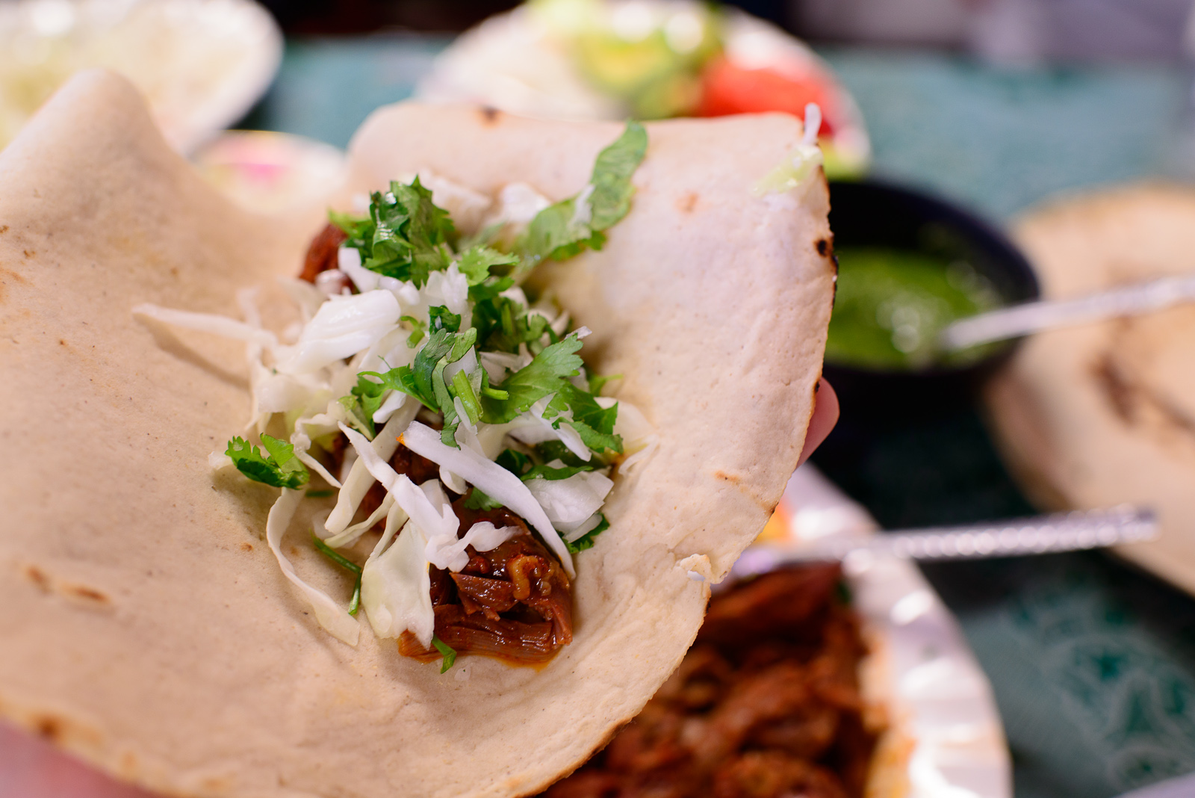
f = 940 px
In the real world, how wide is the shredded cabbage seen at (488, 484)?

0.5 centimetres.

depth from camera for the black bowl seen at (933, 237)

33.4 centimetres.

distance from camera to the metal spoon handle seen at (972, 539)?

25.9 centimetres.

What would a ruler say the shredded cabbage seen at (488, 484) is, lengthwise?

3.8 centimetres.

